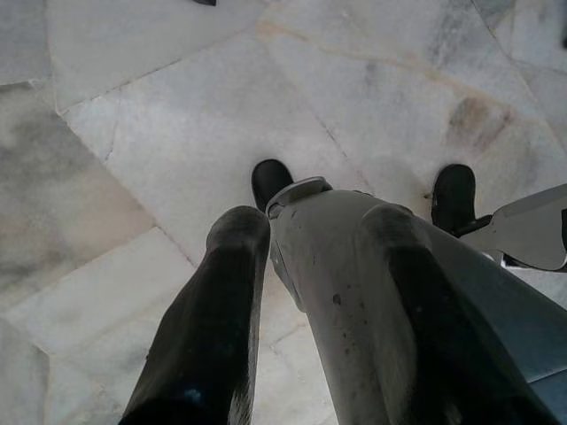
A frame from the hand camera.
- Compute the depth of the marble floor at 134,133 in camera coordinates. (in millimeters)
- In this image, the depth of the marble floor at 134,133 is roughly 561 millimetres.
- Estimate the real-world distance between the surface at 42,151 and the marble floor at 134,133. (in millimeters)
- The surface at 42,151 and the marble floor at 134,133 sit about 146 millimetres from each other.
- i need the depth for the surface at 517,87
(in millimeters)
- The z-distance from the camera to the surface at 517,87 is 600 millimetres.
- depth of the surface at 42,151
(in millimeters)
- From where the picture was taken, the surface at 42,151 is about 560 millimetres away.
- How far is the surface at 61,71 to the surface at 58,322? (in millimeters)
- The surface at 58,322 lies at a distance from the surface at 61,71 of about 409 millimetres.
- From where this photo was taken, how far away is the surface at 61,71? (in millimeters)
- The depth of the surface at 61,71 is 538 millimetres.
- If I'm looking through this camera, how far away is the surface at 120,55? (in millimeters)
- In this image, the depth of the surface at 120,55 is roughly 539 millimetres.
